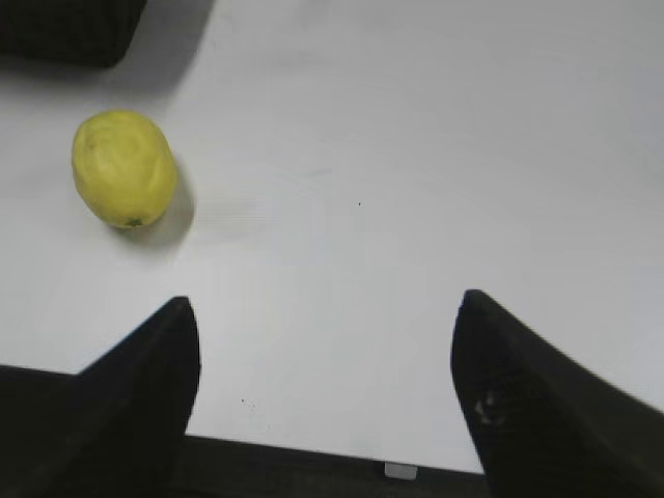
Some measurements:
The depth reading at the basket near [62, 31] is 0.40 m.
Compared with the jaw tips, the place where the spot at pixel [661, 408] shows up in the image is lower.
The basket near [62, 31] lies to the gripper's left.
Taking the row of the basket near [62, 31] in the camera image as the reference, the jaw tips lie below it.
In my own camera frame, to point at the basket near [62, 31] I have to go up.
